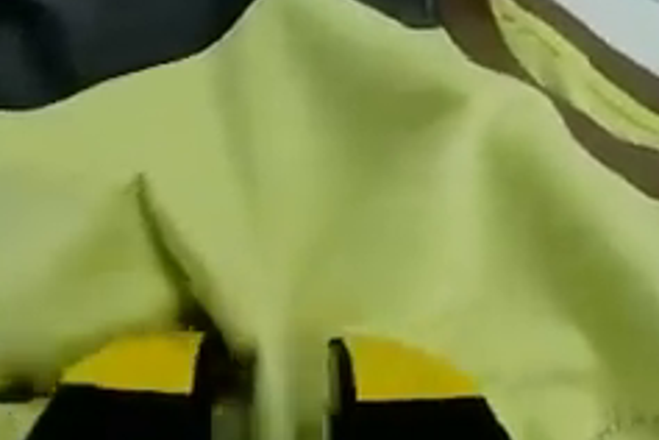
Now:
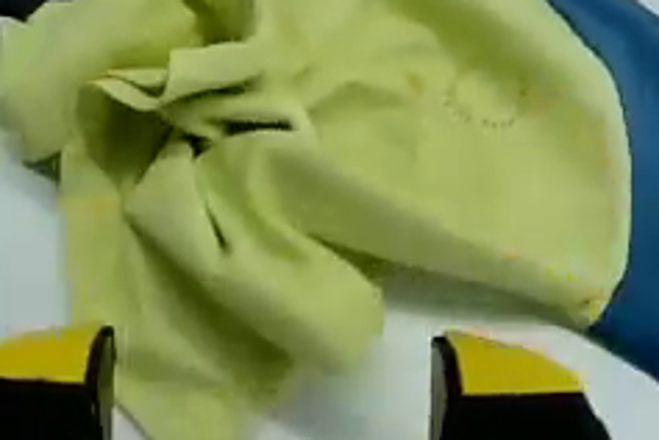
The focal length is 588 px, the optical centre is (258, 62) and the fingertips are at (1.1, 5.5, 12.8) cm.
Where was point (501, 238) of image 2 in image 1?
out of view
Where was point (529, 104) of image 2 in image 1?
out of view
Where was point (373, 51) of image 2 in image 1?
[492, 378]
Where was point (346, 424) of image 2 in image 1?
out of view
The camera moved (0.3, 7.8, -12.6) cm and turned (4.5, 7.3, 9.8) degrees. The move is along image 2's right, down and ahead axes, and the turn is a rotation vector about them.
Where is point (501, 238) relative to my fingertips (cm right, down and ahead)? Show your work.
In image 1: out of view, so can't triangulate
Estimated depth ~ 17.2 cm
Right of the camera ~ 7.8 cm
Down from the camera ~ 5.7 cm
From the fingertips = (right, down, depth) - fingertips = (7.8, 5.7, 17.2) - (1.1, 5.5, 12.8) = (6.7, 0.2, 4.4) cm
Between the fingers? no
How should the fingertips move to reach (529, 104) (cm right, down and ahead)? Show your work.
In image 1: out of view, so can't triangulate
Estimated depth ~ 21.0 cm
Right of the camera ~ 10.5 cm
Down from the camera ~ 1.6 cm
From the fingertips = (right, down, depth) - fingertips = (10.5, 1.6, 21.0) - (1.1, 5.5, 12.8) = (9.4, -3.9, 8.2) cm
Between the fingers? no
